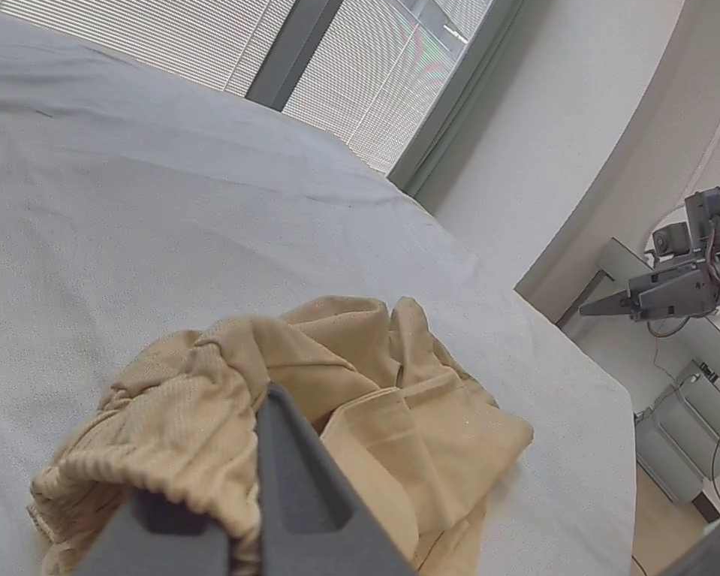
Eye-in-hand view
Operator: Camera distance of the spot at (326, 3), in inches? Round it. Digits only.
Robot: 45
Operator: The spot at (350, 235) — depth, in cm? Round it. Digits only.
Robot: 69
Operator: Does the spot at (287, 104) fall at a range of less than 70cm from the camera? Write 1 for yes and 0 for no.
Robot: 0
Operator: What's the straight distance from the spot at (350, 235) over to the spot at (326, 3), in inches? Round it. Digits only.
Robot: 40
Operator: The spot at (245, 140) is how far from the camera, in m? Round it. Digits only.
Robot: 0.78
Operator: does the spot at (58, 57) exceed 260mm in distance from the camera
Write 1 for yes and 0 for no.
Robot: 1
